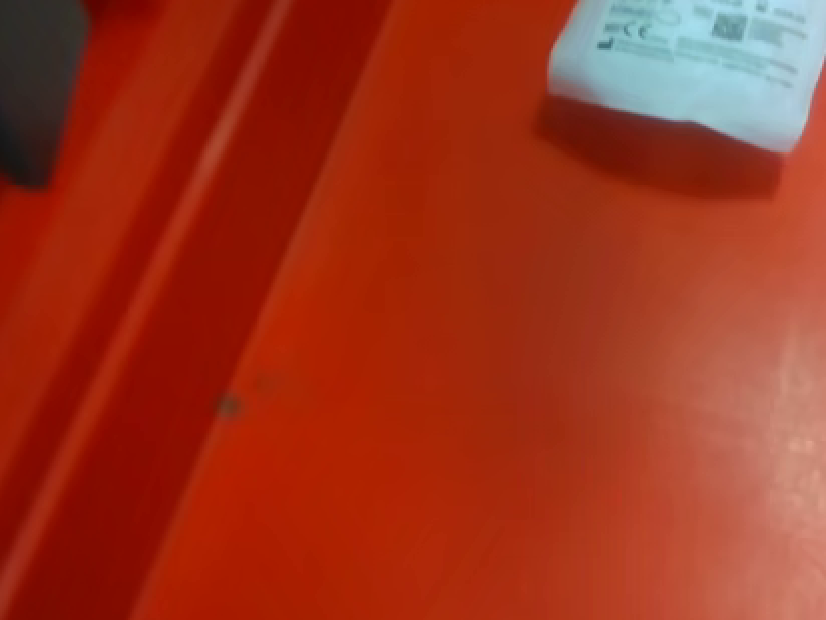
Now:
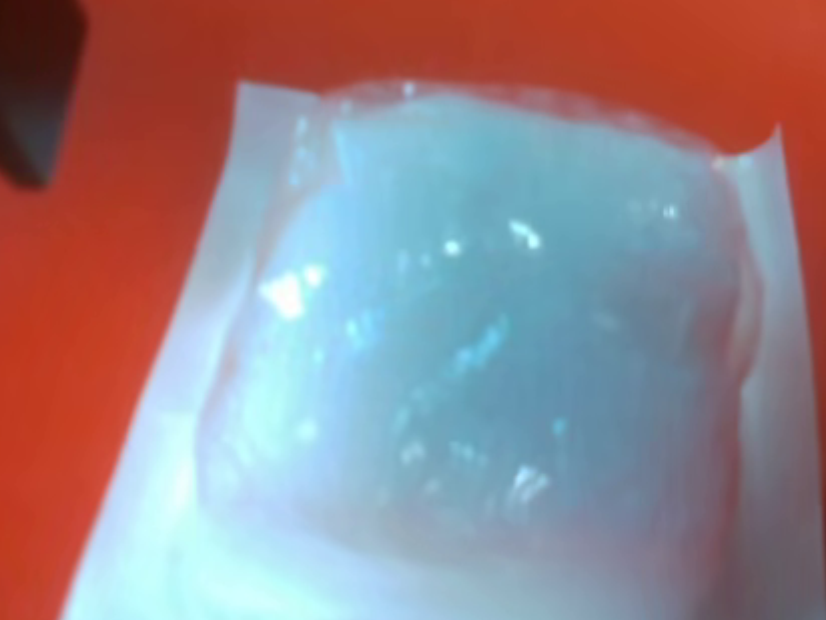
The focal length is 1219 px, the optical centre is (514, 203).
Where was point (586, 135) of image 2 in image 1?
out of view
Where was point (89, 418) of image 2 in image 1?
out of view
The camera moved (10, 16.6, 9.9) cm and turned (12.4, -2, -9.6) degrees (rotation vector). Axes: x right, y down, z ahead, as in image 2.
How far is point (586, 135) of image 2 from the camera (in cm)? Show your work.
In image 1: out of view, so can't triangulate
Estimated depth ~ 12.6 cm
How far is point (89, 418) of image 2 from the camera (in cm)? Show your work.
In image 1: out of view, so can't triangulate
Estimated depth ~ 13.6 cm
